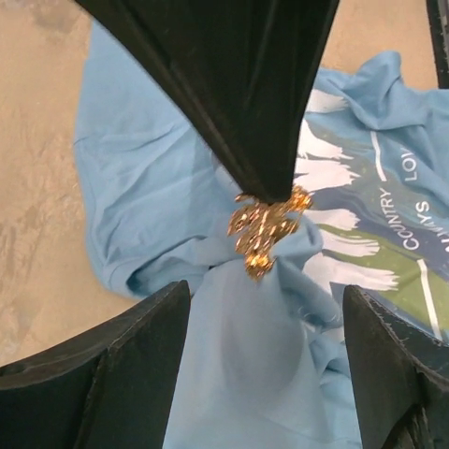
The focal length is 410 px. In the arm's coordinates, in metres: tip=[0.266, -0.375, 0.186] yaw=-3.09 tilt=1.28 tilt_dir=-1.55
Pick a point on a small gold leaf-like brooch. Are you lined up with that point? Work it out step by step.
Small gold leaf-like brooch: pixel (259, 220)
Spot straight below the gripper: (255, 355)
Error right in the picture ≈ -0.003 m
Error up in the picture ≈ 0.022 m
Picture right, in the arm's axes = (cos(yaw), sin(yaw)) = (cos(-3.09), sin(-3.09)) = (-0.999, -0.052)
Picture up, in the arm's axes = (-sin(yaw), cos(yaw)) = (0.052, -0.999)
Move = error right × picture right + error up × picture up = -0.003 × (-0.999, -0.052) + 0.022 × (0.052, -0.999) = (0.004, -0.022) m
Goal = tip + move = (0.266, -0.375) + (0.004, -0.022) = (0.270, -0.397) m
Length of the move = √(0.004² + (-0.022)²) = 0.022 m
Lined up (within 0.02 m)? 0.022 ≥ 0.02, so no
